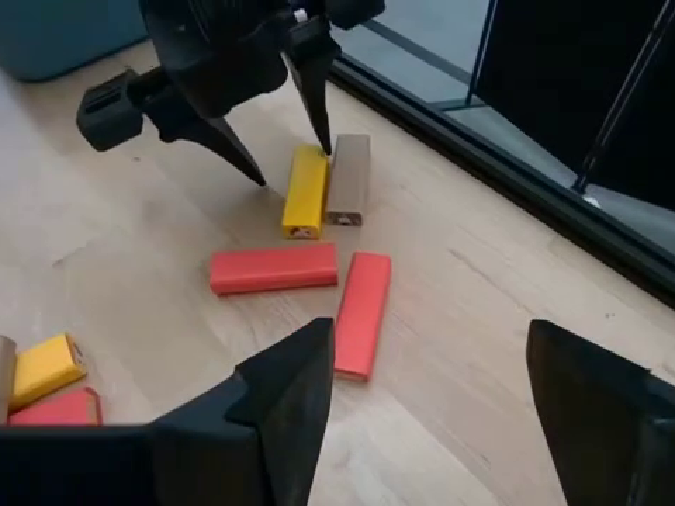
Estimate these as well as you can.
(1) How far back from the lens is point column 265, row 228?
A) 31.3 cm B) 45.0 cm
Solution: A) 31.3 cm
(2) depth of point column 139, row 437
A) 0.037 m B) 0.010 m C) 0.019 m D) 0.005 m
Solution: A) 0.037 m
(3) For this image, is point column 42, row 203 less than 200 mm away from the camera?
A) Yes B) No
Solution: B) No
